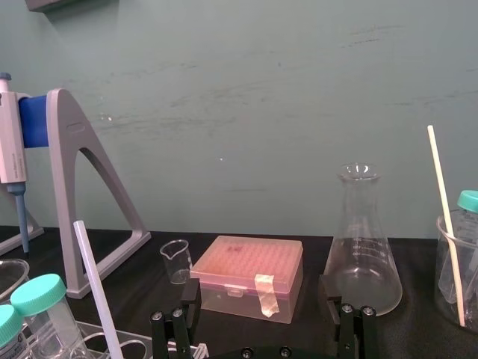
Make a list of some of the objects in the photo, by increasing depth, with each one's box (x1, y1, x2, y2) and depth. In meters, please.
- plastic tube with teal cap: [10, 274, 92, 359], 0.215 m
- small glass beaker: [0, 259, 29, 304], 0.281 m
- glass Erlenmeyer flask: [324, 163, 403, 315], 0.298 m
- pink pipette tip box: [191, 236, 303, 323], 0.309 m
- pipette stand: [19, 89, 151, 298], 0.373 m
- small glass beaker: [160, 239, 192, 284], 0.383 m
- plastic tube with teal cap: [0, 73, 29, 257], 0.389 m
- pipette stand: [0, 183, 44, 255], 0.618 m

